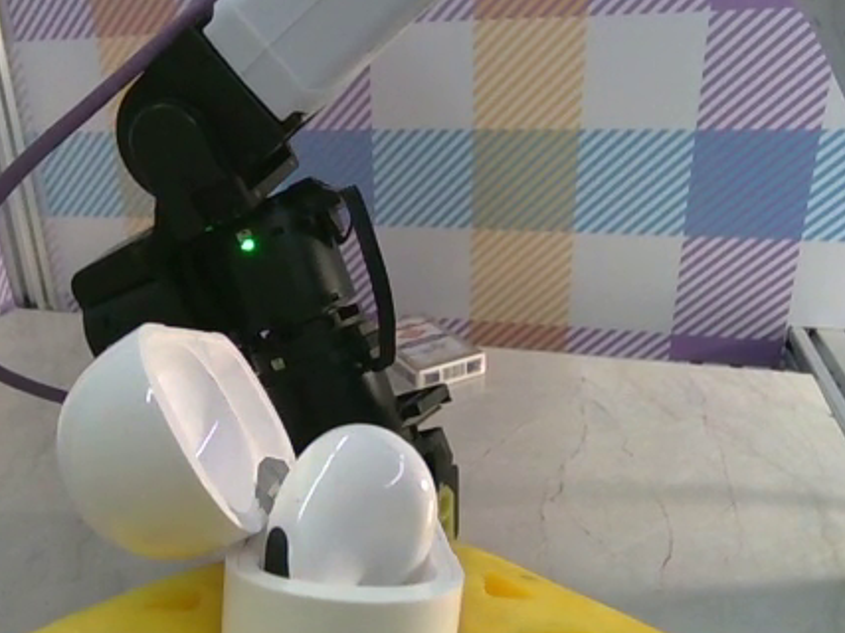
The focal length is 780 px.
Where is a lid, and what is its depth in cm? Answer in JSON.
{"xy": [169, 428], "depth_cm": 6.1}
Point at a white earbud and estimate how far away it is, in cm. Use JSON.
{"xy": [353, 519], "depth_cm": 6.6}
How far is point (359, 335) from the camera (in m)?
0.35
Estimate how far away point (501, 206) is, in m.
0.68
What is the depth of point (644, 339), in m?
0.68
